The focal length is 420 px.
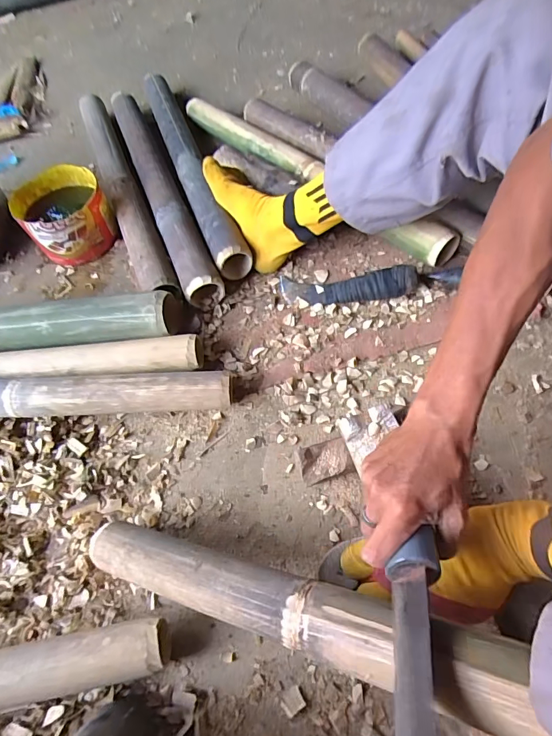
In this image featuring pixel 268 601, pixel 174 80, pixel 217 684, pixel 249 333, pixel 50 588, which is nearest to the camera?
pixel 268 601

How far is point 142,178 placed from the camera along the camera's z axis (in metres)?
0.776

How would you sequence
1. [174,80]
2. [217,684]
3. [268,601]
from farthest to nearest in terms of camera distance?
[174,80], [217,684], [268,601]

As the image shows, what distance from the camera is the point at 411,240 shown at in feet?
1.998

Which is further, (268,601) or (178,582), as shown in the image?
(178,582)

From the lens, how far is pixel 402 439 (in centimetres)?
34.6

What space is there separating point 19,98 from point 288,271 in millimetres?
958

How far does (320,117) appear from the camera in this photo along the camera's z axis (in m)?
0.865

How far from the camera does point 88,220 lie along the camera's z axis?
0.691m

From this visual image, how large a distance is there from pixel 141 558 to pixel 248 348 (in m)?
0.309

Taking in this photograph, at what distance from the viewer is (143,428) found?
58.2 centimetres

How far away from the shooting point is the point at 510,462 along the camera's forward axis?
1.653ft

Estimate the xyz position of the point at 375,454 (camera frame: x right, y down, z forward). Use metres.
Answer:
(0.085, 0.074, 0.357)

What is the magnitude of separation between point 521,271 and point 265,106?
2.302ft

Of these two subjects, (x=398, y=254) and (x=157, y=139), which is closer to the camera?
(x=398, y=254)

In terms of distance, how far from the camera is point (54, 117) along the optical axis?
1.043 meters

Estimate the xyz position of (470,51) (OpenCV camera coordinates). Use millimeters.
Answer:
(165, -269, 356)

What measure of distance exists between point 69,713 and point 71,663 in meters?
0.061

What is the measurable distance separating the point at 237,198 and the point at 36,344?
37.6cm

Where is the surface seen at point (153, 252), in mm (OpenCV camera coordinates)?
(-195, -184, 664)

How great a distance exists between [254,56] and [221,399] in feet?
3.331

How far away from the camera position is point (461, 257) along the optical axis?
24.82 inches

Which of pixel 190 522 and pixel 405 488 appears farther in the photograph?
pixel 190 522
